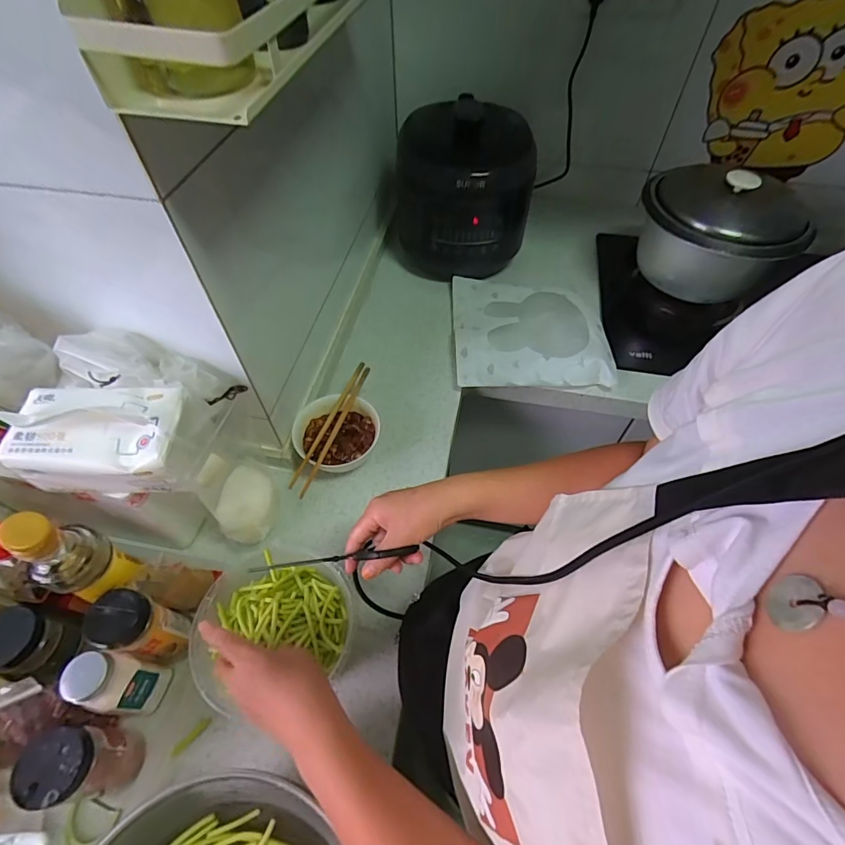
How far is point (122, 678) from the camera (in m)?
0.438
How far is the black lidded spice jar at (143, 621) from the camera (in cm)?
48.2
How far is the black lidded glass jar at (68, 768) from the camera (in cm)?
43.1
